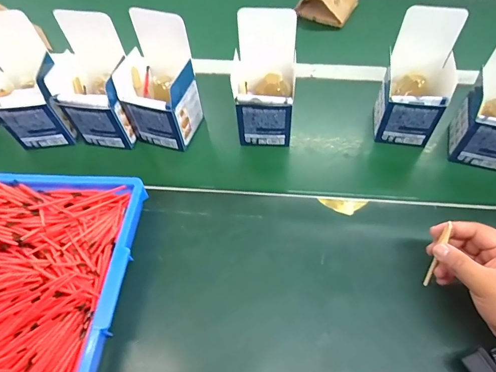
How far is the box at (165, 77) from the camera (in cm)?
50.9
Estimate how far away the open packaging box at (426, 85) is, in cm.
50.3
